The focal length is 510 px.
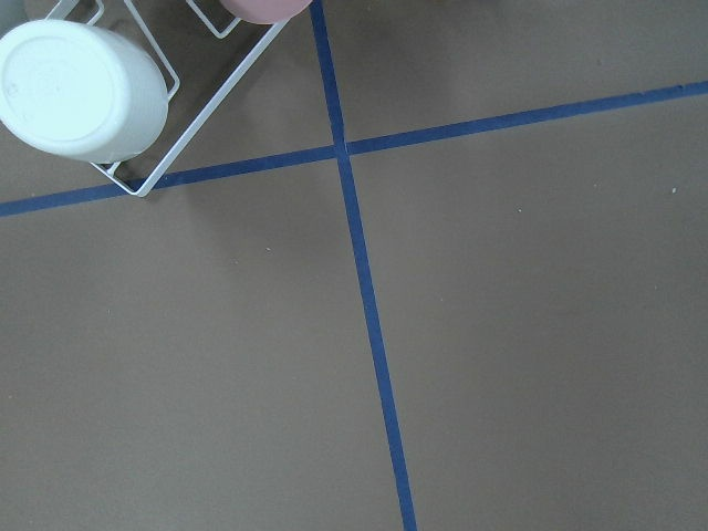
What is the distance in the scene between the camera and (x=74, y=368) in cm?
38.1

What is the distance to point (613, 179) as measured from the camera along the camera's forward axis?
0.392 m

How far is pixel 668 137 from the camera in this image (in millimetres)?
393

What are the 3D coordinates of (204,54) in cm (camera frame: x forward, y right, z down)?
(37.4, -10.9, -15.6)

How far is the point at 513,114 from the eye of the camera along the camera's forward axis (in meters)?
0.388

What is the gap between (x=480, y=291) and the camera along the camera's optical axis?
1.283ft

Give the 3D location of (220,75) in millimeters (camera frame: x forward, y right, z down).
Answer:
(375, -98, -141)

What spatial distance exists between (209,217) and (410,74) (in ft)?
0.603

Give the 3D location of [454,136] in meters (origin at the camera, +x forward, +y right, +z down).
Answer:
(0.387, 0.075, -0.099)

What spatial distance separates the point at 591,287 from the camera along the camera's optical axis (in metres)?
0.394

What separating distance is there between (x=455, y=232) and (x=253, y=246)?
0.497ft

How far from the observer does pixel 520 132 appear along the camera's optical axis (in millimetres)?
389

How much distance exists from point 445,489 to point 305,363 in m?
0.145

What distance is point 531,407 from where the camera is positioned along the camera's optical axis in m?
0.395

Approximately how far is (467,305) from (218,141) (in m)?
0.223

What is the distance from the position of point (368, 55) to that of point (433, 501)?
341 mm

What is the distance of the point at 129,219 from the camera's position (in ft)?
1.244

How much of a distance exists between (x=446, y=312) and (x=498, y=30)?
0.216 metres
